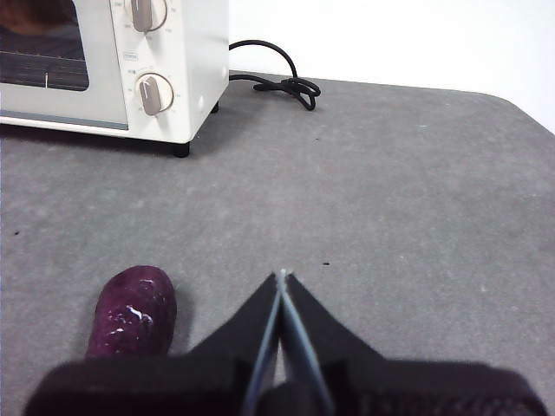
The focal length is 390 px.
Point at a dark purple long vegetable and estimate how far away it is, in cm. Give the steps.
Pixel: (135, 312)
Opposite edges: (95, 312), (175, 312)
Size in the image = 175 - 95 = 80 px
Real size: about 4.3 cm
Distance from the camera = focal length * real size / size in the image = 390 * 4.3 / 80 = 21.0 cm
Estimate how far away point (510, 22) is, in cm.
68.7
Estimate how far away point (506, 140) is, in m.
0.571
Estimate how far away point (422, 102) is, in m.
0.687
